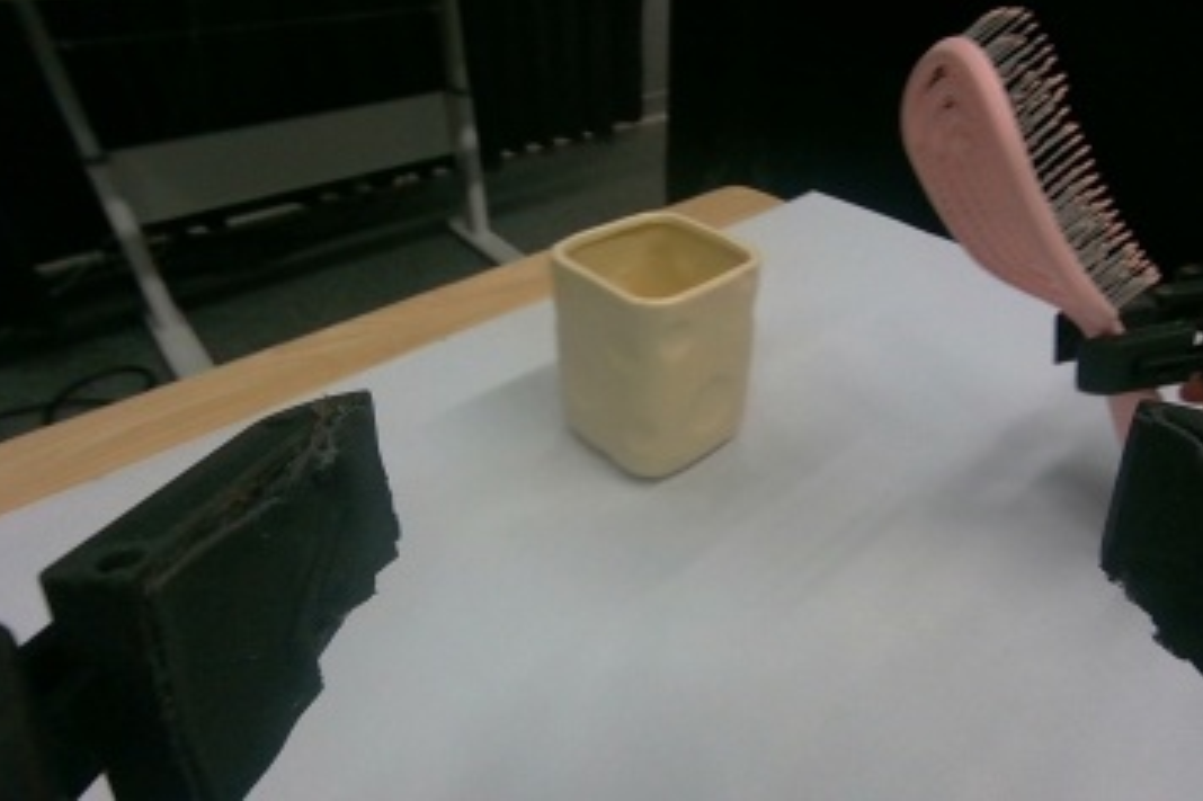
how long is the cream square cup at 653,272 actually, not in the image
Approximately 13.8 cm.
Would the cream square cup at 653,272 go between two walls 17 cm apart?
yes
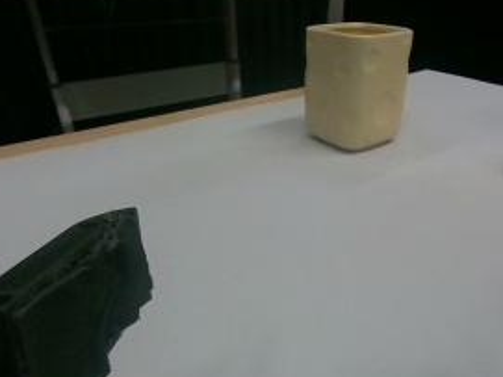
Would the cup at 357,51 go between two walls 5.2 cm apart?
no
